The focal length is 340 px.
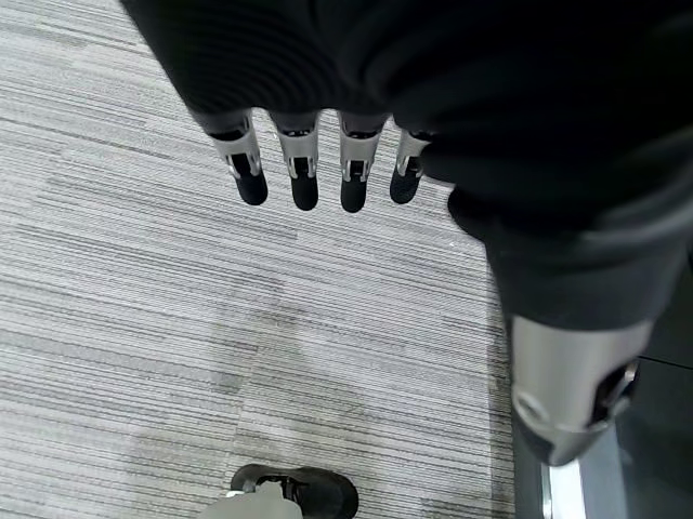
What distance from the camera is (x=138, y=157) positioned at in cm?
67.4

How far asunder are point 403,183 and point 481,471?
593mm

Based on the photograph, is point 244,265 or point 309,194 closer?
point 309,194

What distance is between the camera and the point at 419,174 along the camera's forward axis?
0.136 metres

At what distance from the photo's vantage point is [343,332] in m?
0.614

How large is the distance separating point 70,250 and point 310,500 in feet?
1.855

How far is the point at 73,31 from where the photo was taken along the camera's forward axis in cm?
77.9

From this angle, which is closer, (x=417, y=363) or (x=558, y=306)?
(x=558, y=306)

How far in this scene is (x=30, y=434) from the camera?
0.471 m

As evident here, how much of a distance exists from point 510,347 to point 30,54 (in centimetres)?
112.0

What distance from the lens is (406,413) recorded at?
22.89 inches

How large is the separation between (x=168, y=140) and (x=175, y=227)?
21.3 cm

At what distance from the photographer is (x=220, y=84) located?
0.071m

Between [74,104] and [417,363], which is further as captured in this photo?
[74,104]

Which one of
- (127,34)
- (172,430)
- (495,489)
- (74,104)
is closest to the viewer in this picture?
(172,430)

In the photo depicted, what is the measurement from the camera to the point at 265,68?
66mm

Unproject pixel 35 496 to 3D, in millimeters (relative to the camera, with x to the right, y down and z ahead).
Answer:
(-430, 293, 446)

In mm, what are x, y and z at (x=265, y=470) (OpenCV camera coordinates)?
(-134, 289, 510)

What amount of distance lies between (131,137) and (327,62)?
0.810 m

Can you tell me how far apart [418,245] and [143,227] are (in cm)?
52.9

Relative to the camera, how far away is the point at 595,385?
50 millimetres

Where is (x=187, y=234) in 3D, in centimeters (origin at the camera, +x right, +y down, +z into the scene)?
(-31.0, -8.3, 62.9)

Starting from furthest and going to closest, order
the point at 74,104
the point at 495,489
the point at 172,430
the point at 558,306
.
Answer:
the point at 74,104, the point at 495,489, the point at 172,430, the point at 558,306
